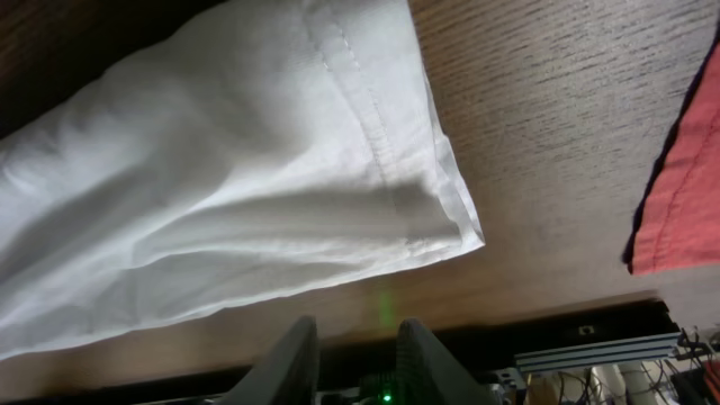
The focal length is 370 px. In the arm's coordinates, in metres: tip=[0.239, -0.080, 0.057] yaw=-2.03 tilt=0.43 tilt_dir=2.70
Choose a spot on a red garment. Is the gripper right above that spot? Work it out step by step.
Red garment: at (678, 234)
Where the gripper would land: (356, 179)
Gap right in the image ≈ 0.152 m
Gap up in the image ≈ -0.045 m
Image right, in the arm's axes = (cos(yaw), sin(yaw)) = (cos(-2.03), sin(-2.03)) = (-0.443, -0.896)
Image up, in the arm's axes = (-sin(yaw), cos(yaw)) = (0.896, -0.443)
Move = gap right · image right + gap up · image up = 0.152 · (-0.443, -0.896) + (-0.045) · (0.896, -0.443) = (-0.108, -0.116) m
Goal = tip + move = (0.239, -0.080) + (-0.108, -0.116) = (0.131, -0.196) m
Distance to move = √((-0.108)² + (-0.116)²) = 0.158 m
Lined up (within 0.02 m)? 0.158 ≥ 0.02, so no
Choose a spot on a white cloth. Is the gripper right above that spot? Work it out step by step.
White cloth: at (236, 179)
Where the gripper would land: (356, 179)
Gap right in the image ≈ -0.041 m
Gap up in the image ≈ 0.008 m
Image right, in the arm's axes = (cos(yaw), sin(yaw)) = (cos(-2.03), sin(-2.03)) = (-0.443, -0.896)
Image up, in the arm's axes = (-sin(yaw), cos(yaw)) = (0.896, -0.443)
Move = gap right · image right + gap up · image up = -0.041 · (-0.443, -0.896) + 0.008 · (0.896, -0.443) = (0.025, 0.033) m
Goal = tip + move = (0.239, -0.080) + (0.025, 0.033) = (0.264, -0.047) m
Distance to move = √(0.025² + 0.033²) = 0.041 m
Lined up (within 0.02 m)? 0.041 ≥ 0.02, so no
